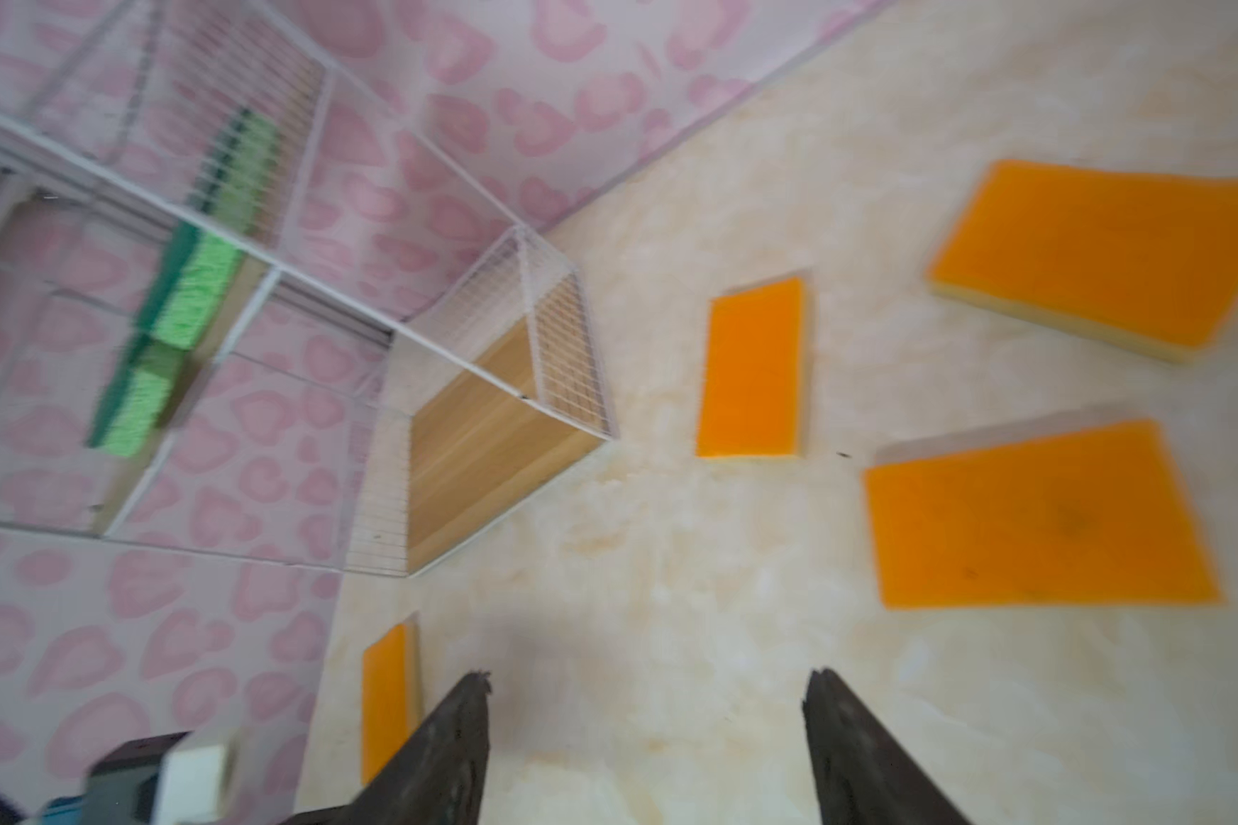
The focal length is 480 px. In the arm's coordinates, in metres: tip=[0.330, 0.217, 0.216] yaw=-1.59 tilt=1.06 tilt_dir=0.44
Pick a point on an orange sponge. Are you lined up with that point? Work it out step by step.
Orange sponge: pixel (1119, 258)
Spot straight below the gripper: (891, 671)
Gap right in the picture ≈ 0.135 m
Gap up in the picture ≈ 0.160 m
Picture right, in the arm's axes = (cos(yaw), sin(yaw)) = (cos(-1.59), sin(-1.59)) = (-0.019, -1.000)
Picture up, in the arm's axes = (-sin(yaw), cos(yaw)) = (1.000, -0.019)
Move = gap right × picture right + gap up × picture up = 0.135 × (-0.019, -1.000) + 0.160 × (1.000, -0.019) = (0.157, -0.138) m
New position = tip + move = (0.330, 0.217) + (0.157, -0.138) = (0.487, 0.079) m
Length of the move = √(0.157² + (-0.138)²) = 0.209 m
Lined up (within 0.02 m)? 0.209 ≥ 0.02, so no
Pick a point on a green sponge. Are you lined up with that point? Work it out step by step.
Green sponge: pixel (135, 397)
Spot straight below the gripper: (891, 671)
Gap right in the picture ≈ -0.259 m
Gap up in the picture ≈ 0.119 m
Picture right, in the arm's axes = (cos(yaw), sin(yaw)) = (cos(-1.59), sin(-1.59)) = (-0.019, -1.000)
Picture up, in the arm's axes = (-sin(yaw), cos(yaw)) = (1.000, -0.019)
Move = gap right × picture right + gap up × picture up = -0.259 × (-0.019, -1.000) + 0.119 × (1.000, -0.019) = (0.124, 0.257) m
New position = tip + move = (0.330, 0.217) + (0.124, 0.257) = (0.454, 0.474) m
Length of the move = √(0.124² + 0.257²) = 0.285 m
Lined up (within 0.02 m)? 0.285 ≥ 0.02, so no
